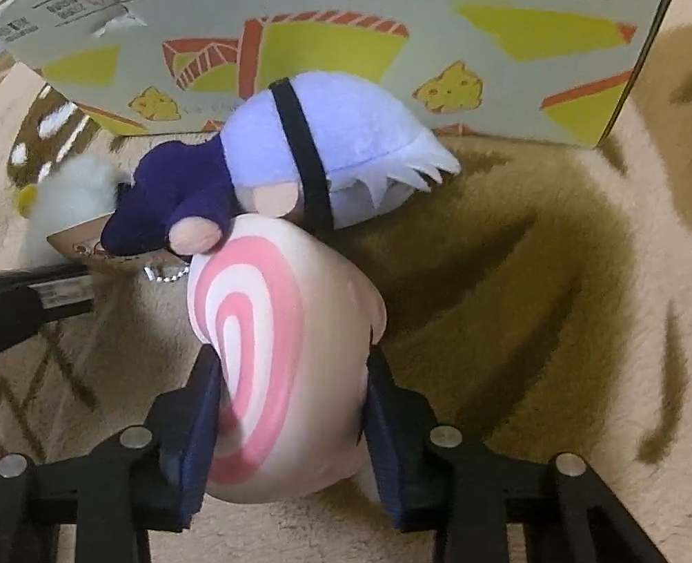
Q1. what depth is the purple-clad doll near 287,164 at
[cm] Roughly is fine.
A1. It's about 11 centimetres away.

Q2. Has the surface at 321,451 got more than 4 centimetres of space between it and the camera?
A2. Yes

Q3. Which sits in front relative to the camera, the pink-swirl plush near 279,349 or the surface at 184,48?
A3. Going with the pink-swirl plush near 279,349.

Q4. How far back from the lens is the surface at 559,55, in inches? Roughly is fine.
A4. I'd estimate 4 inches.

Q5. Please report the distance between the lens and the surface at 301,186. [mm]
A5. It's 108 millimetres away.

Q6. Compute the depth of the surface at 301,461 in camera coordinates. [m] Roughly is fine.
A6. About 0.10 metres.

